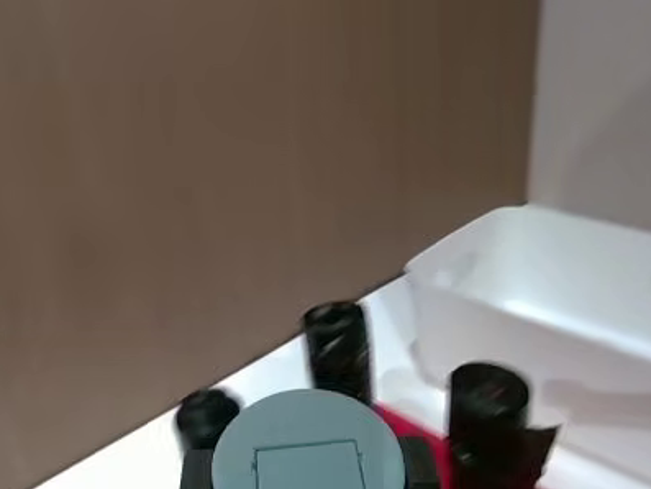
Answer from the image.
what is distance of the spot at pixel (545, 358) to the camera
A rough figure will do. ~0.51m
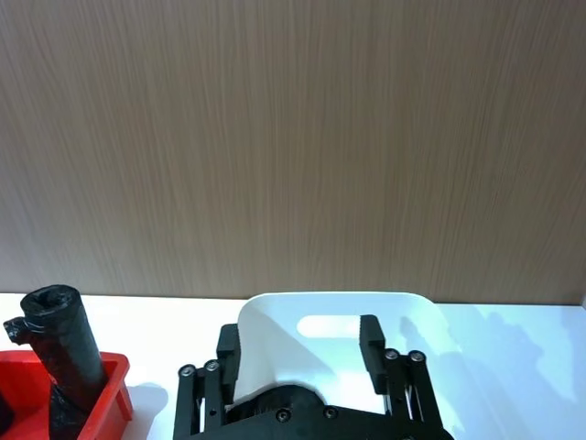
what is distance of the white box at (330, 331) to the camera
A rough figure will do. ~0.38m
